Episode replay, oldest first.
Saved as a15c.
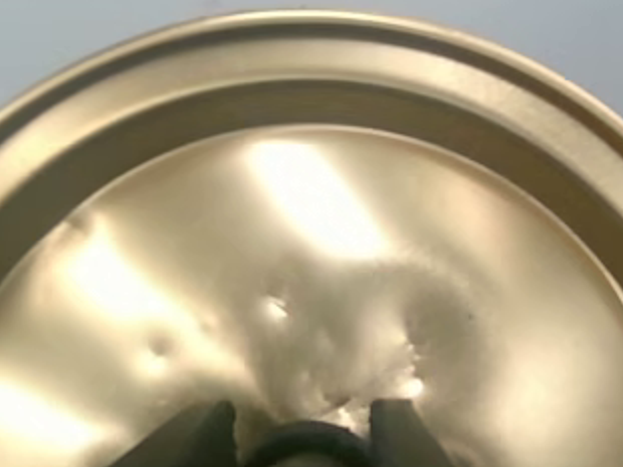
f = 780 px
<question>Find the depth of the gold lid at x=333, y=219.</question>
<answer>The depth is 14.2 cm.</answer>
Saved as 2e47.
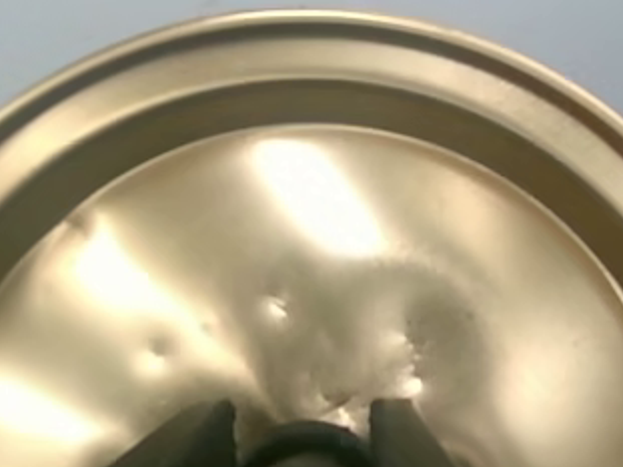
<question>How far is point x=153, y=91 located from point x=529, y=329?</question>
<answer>I'd say 7.9 cm.</answer>
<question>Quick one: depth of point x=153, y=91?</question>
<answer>It's 13.9 cm away.</answer>
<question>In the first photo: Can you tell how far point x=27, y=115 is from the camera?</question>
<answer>Close to 14.1 cm.</answer>
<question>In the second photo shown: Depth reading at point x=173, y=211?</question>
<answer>Roughly 14.3 cm from the viewpoint.</answer>
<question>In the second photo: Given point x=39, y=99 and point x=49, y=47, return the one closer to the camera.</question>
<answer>Point x=39, y=99.</answer>
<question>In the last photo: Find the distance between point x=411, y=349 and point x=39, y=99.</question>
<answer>Close to 7.8 cm.</answer>
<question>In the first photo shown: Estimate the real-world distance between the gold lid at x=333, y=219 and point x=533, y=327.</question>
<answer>About 4.1 cm apart.</answer>
